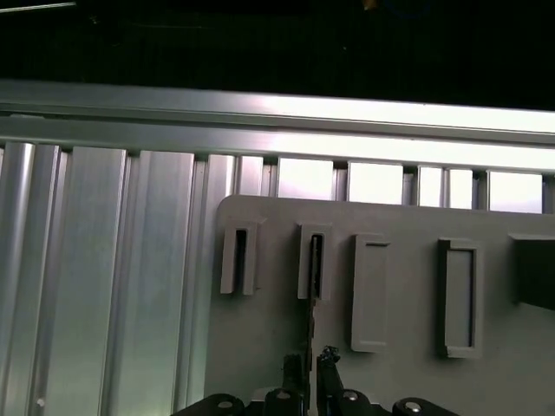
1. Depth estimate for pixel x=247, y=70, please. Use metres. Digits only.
0.920
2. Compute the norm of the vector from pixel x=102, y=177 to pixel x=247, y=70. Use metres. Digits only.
0.815
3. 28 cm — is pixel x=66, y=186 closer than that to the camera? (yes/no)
Yes
